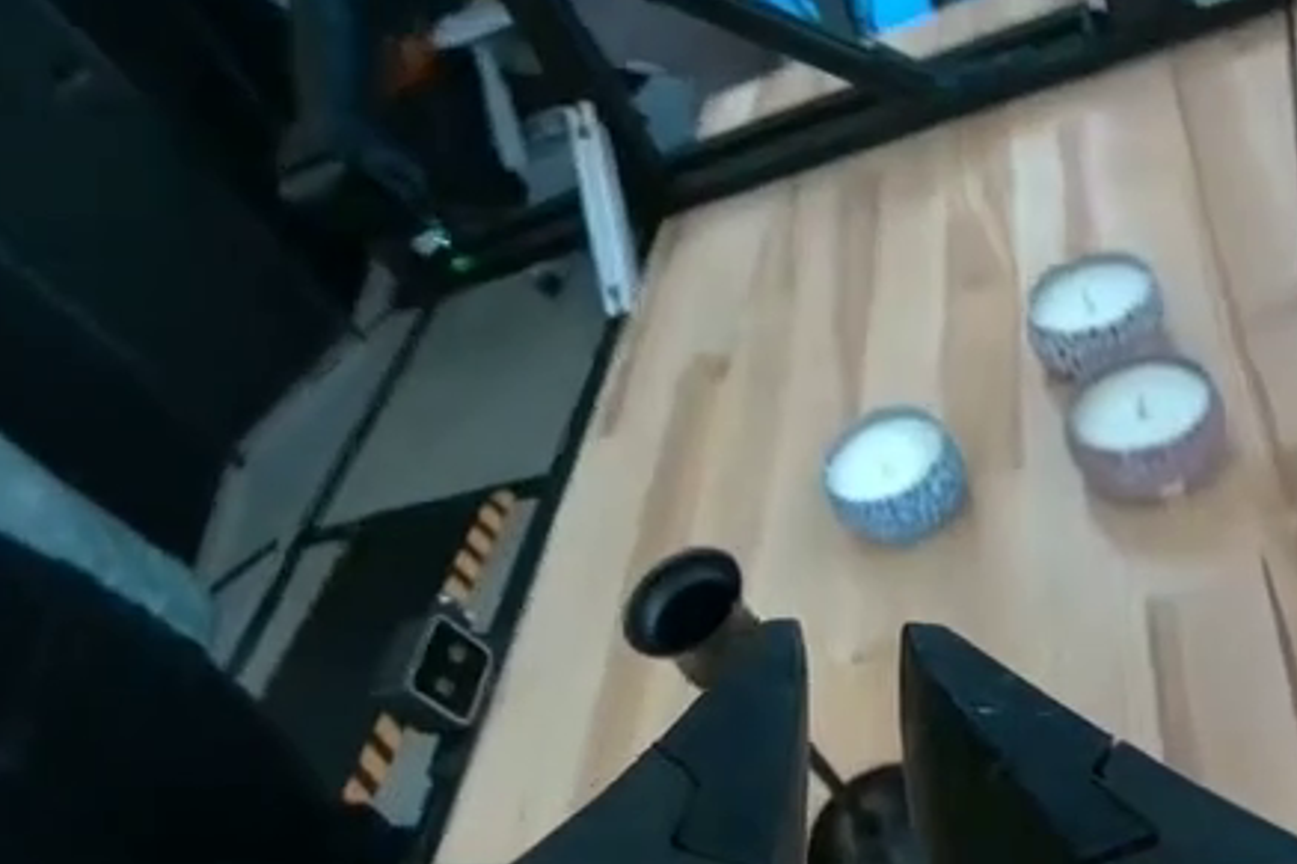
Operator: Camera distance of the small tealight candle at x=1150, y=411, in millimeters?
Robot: The depth is 386 mm.
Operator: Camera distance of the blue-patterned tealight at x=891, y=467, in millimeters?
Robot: The depth is 425 mm.
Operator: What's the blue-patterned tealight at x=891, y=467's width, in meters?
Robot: It measures about 0.061 m.
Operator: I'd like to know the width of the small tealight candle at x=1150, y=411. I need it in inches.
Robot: 2.3 in, roughly.
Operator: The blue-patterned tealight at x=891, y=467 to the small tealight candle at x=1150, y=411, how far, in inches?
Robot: Approximately 4.3 in.
